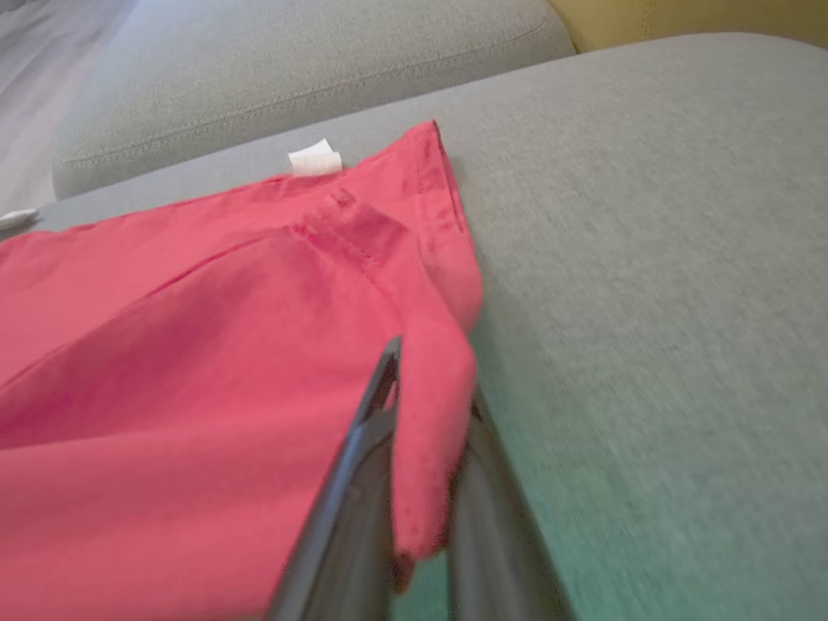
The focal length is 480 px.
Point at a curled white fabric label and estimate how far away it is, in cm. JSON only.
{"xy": [315, 162], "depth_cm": 26.9}
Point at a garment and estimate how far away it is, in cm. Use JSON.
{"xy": [121, 362], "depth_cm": 17.6}
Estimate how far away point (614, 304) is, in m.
0.171
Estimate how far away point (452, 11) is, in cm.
45.8
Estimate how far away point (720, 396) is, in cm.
14.5
